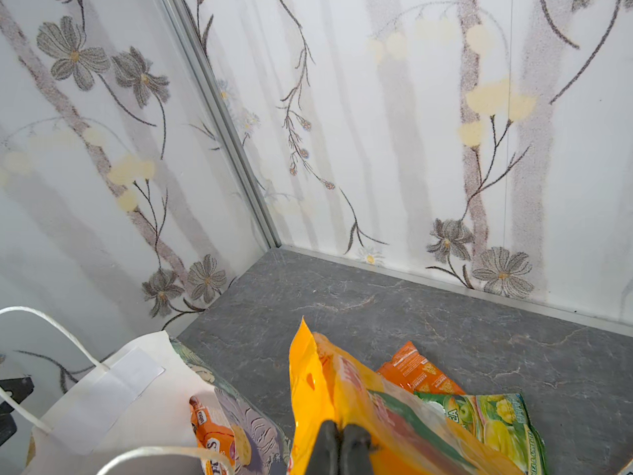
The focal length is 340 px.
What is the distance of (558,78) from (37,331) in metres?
0.878

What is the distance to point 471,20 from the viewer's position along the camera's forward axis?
43.3 cm

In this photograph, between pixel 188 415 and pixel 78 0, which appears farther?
pixel 78 0

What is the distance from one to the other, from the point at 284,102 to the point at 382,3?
0.864 feet

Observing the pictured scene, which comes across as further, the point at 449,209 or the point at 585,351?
the point at 449,209

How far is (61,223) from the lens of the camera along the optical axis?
62.4 centimetres

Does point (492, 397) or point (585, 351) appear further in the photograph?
point (585, 351)

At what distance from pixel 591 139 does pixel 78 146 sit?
2.615ft

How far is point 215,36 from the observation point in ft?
2.296

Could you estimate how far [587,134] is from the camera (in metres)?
0.416

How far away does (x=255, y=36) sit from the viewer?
644mm

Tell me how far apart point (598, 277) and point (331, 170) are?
19.48 inches

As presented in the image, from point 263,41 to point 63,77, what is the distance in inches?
13.37

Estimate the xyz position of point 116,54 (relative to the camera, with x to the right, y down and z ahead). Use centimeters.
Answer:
(-36.1, -31.1, 65.2)

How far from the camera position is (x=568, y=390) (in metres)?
0.431

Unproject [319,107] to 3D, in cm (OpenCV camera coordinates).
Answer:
(0.8, -22.9, 64.9)

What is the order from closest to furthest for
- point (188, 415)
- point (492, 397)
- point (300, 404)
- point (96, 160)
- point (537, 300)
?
point (300, 404) → point (188, 415) → point (492, 397) → point (537, 300) → point (96, 160)

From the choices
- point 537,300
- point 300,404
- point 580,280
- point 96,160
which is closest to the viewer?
point 300,404

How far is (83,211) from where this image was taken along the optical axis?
64.7cm

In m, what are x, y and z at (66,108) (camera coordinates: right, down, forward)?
(-0.421, -0.203, 0.610)

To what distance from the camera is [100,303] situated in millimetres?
688

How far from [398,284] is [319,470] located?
63.8 cm

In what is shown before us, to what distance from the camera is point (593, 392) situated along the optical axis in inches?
16.49
